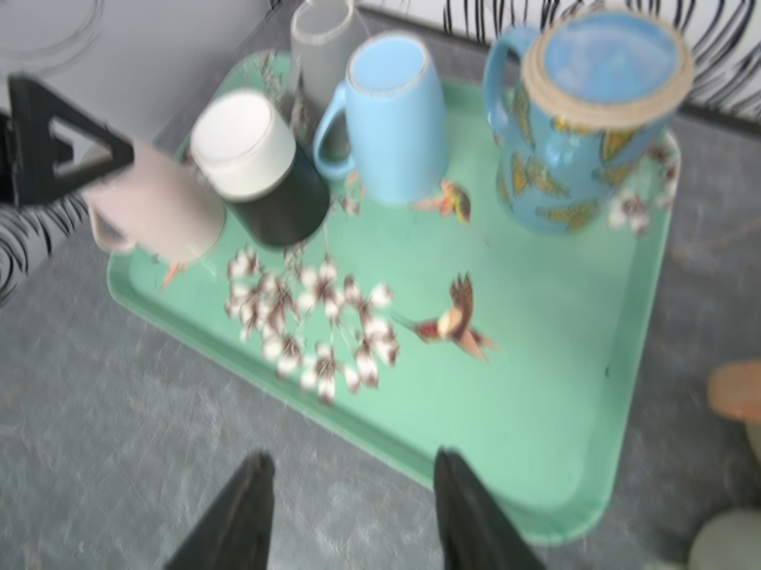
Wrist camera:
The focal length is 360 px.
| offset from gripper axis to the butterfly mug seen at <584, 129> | 5 inches to the right, 2 inches up. |
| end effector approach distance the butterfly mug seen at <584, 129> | 5 inches. |
